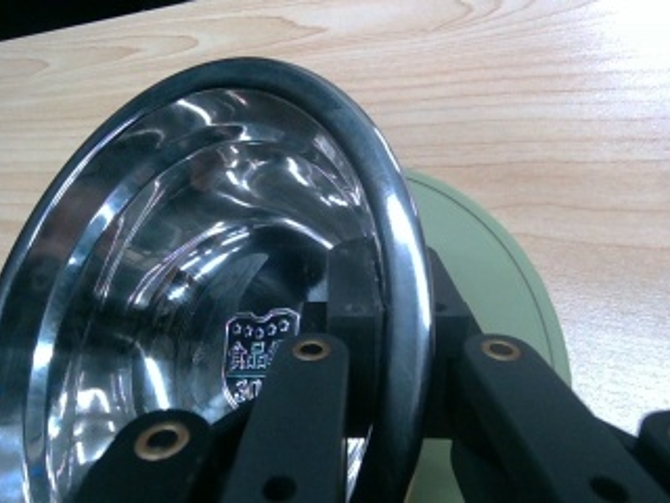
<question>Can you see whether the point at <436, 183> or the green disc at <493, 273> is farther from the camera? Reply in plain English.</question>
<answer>Farther: the point at <436, 183></answer>
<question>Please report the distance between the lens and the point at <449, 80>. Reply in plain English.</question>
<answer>Maybe 0.180 m.</answer>
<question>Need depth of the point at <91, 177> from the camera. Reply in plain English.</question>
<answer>Depth: 0.166 m.</answer>
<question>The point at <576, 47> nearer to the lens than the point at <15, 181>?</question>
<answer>yep</answer>
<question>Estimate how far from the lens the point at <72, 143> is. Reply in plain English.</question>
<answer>0.267 m from the camera.</answer>
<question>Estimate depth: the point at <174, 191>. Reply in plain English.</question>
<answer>It's about 0.172 m away.</answer>
